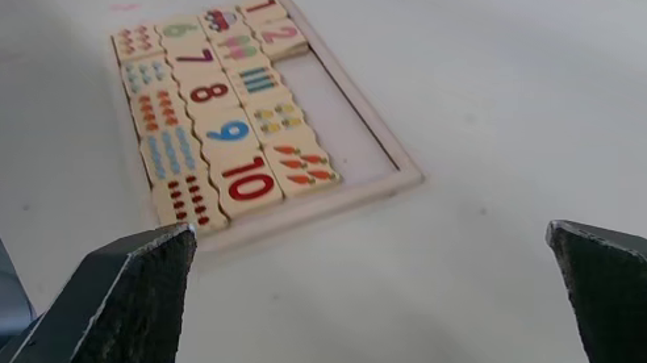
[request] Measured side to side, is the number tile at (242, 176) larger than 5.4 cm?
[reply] No.
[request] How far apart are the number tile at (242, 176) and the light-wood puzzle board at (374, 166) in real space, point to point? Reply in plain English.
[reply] The number tile at (242, 176) and the light-wood puzzle board at (374, 166) sit about 6.3 cm from each other.
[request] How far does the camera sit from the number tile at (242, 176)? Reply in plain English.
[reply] The number tile at (242, 176) appears at a camera distance of 24.3 cm.
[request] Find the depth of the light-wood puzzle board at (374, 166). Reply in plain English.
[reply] Looking through the camera, the light-wood puzzle board at (374, 166) is about 24.7 cm away.
